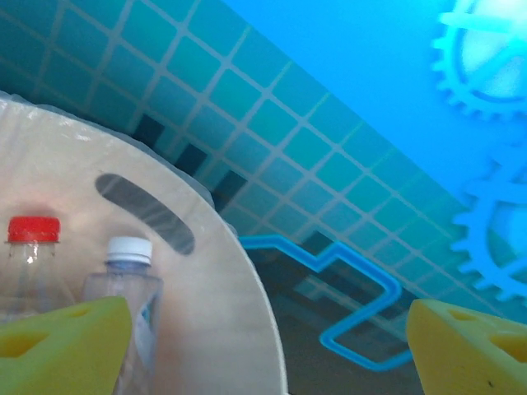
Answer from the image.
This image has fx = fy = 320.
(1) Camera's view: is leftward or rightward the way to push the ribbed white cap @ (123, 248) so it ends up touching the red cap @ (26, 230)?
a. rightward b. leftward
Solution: b
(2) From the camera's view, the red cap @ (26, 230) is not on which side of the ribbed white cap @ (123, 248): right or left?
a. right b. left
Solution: a
